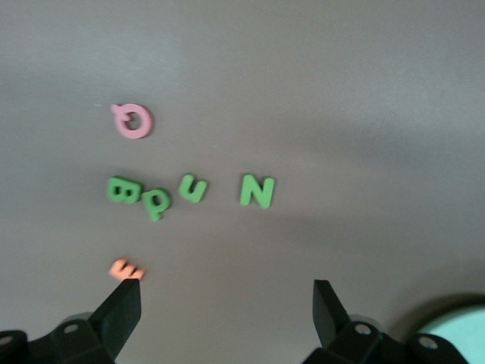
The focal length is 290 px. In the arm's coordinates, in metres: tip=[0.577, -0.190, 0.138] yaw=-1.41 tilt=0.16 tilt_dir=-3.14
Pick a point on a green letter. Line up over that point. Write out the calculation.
Green letter: at (251, 189)
Spot straight below the gripper: (238, 210)
Error right in the picture ~ 0.015 m
Error up in the picture ~ 0.024 m
Picture right, in the arm's axes = (cos(yaw), sin(yaw)) = (cos(-1.41), sin(-1.41)) = (0.160, -0.987)
Picture up, in the arm's axes = (-sin(yaw), cos(yaw)) = (0.987, 0.160)
Move = error right * picture right + error up * picture up = 0.015 * (0.160, -0.987) + 0.024 * (0.987, 0.160) = (0.026, -0.011) m
New position = tip + move = (0.577, -0.190) + (0.026, -0.011) = (0.603, -0.201) m
Length of the move = sqrt(0.026**2 + (-0.011)**2) = 0.028 m
Lined up before the move (within 0.02 m)? 0.028 >= 0.02, so no
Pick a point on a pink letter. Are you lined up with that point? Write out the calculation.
Pink letter: at (122, 111)
Spot straight below the gripper: (238, 210)
Error right in the picture ~ -0.106 m
Error up in the picture ~ 0.101 m
Picture right, in the arm's axes = (cos(yaw), sin(yaw)) = (cos(-1.41), sin(-1.41)) = (0.160, -0.987)
Picture up, in the arm's axes = (-sin(yaw), cos(yaw)) = (0.987, 0.160)
Move = error right * picture right + error up * picture up = -0.106 * (0.160, -0.987) + 0.101 * (0.987, 0.160) = (0.083, 0.121) m
New position = tip + move = (0.577, -0.190) + (0.083, 0.121) = (0.660, -0.069) m
Length of the move = sqrt(0.083**2 + 0.121**2) = 0.147 m
Lined up (within 0.02 m)? 0.147 >= 0.02, so no
